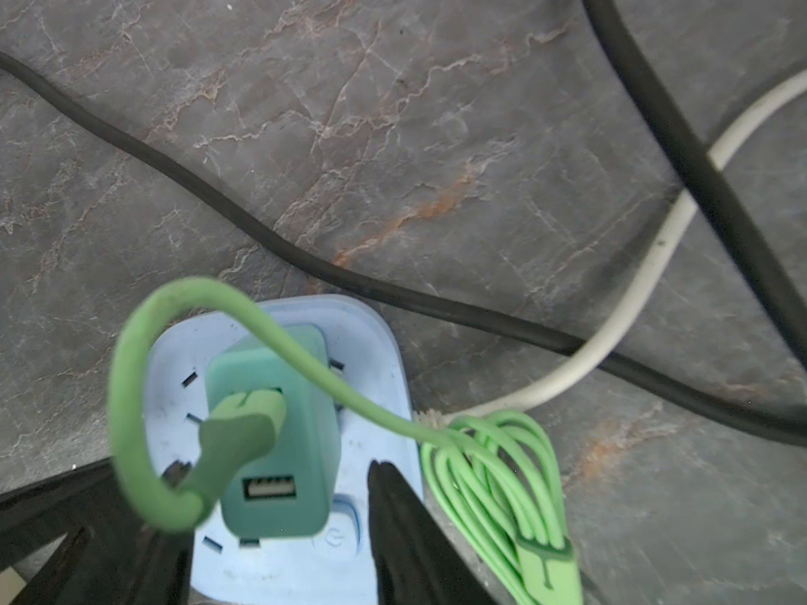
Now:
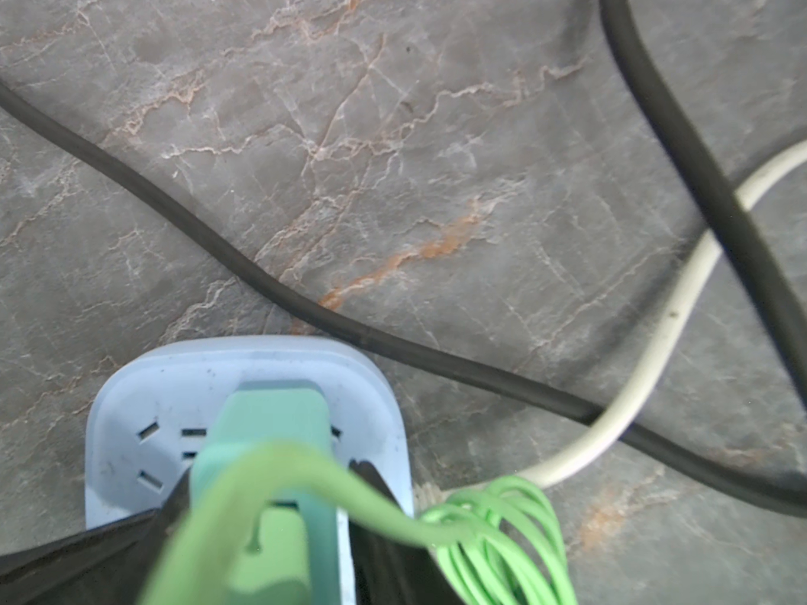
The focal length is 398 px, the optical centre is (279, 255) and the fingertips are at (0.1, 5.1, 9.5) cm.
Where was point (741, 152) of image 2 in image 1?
[733, 95]
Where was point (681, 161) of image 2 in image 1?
[644, 107]
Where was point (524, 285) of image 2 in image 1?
[517, 237]
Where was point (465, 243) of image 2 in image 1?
[460, 202]
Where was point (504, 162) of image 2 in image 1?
[494, 126]
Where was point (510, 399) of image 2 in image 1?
[502, 338]
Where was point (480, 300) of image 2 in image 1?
[474, 252]
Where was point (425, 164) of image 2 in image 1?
[421, 133]
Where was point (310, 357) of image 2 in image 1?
[314, 305]
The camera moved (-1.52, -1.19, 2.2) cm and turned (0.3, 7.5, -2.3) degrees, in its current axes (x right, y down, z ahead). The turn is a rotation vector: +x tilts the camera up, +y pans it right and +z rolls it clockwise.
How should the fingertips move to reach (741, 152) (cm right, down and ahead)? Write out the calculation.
In image 1: (733, 95)
Lens distortion: small
With the camera's turn undone = (733, 95) rotated by (-0.3, -7.5, 2.3) degrees = (632, 132)
Disparity in x = 632 - 741 = -109 px
Pixels from centre = 632 - 279 = 353 px
Depth = (focal length * move right - pixels from centre * move ahead) / disparity = (398 * (-1.52) - 353 * 2.2) / (-109) = (-604.96 - 776.6) / (-109) = -1381.56 / (-109) = 12.7 cm
Right of the camera ≈ 14.8 cm
Down from the camera ≈ -3.1 cm
From the fingertips = (right, down, depth) - fingertips = (14.8, -3.1, 12.7) - (0.1, 5.1, 9.5) = (14.7, -8.2, 3.2) cm
Between the fingers? no
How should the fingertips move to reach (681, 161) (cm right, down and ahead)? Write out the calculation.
In image 1: (644, 107)
Lens distortion: small
With the camera's turn undone = (644, 107) rotated by (-0.3, -7.5, 2.3) degrees = (562, 136)
Disparity in x = 562 - 681 = -119 px
Pixels from centre = 562 - 279 = 283 px
Depth = (focal length * move right - pixels from centre * move ahead) / disparity = (398 * (-1.52) - 283 * 2.2) / (-119) = (-604.96 - 622.6) / (-119) = -1227.56 / (-119) = 10.3 cm
Right of the camera = (x - centre x) * depth / focal length = (681 - 279) * 10.3 / 398 = 10.4 cm
Down from the camera = (y - centre y) * depth / focal length = (161 - 255) * 10.3 / 398 = -2.4 cm
From the fingertips = (right, down, depth) - fingertips = (10.4, -2.4, 10.3) - (0.1, 5.1, 9.5) = (10.3, -7.5, 0.8) cm
Between the fingers? no
